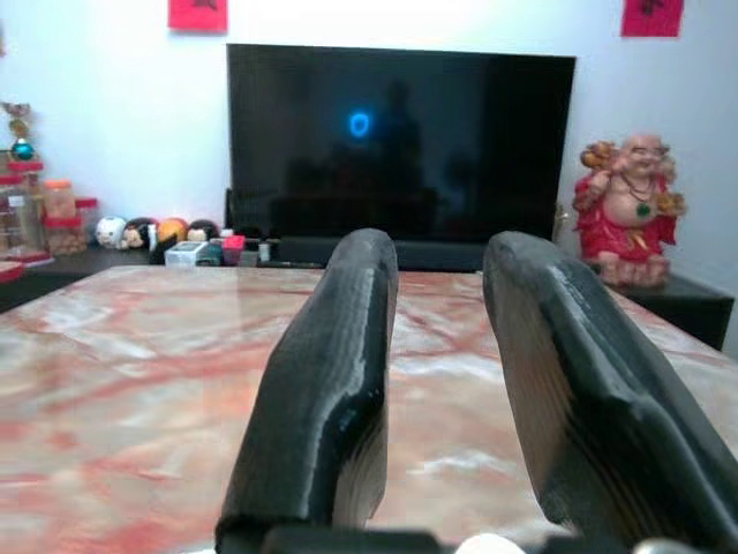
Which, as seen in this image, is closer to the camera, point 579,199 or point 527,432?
point 527,432

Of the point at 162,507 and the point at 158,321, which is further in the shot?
the point at 158,321

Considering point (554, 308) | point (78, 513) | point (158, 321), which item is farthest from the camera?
point (158, 321)

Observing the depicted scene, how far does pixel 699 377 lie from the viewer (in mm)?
455

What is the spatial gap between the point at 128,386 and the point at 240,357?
10.4 centimetres

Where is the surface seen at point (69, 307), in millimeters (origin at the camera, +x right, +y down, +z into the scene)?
(-398, 50, 600)

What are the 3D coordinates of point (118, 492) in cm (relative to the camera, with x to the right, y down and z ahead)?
(-15.4, 13.6, 27.7)

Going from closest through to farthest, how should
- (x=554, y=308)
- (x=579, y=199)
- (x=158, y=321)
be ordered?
1. (x=554, y=308)
2. (x=158, y=321)
3. (x=579, y=199)

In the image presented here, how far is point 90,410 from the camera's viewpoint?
36.5 cm

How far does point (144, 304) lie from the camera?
623 mm

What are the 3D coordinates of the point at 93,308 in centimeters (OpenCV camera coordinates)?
(-36.4, 5.1, 59.7)

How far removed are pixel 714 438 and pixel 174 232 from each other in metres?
1.694

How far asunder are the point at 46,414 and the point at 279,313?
281 millimetres

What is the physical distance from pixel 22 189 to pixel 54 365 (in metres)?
1.288

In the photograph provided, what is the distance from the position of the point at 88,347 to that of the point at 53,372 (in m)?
0.055

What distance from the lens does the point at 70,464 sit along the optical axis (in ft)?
0.988

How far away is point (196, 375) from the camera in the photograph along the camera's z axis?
0.426m

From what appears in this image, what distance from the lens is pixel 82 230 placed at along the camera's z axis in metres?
1.542

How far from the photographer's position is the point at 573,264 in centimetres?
7.5

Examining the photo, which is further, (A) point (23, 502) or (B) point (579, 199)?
(B) point (579, 199)

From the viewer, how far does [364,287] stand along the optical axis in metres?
0.070

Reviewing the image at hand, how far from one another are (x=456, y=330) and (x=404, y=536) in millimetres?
511

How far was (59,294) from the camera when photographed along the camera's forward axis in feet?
2.155
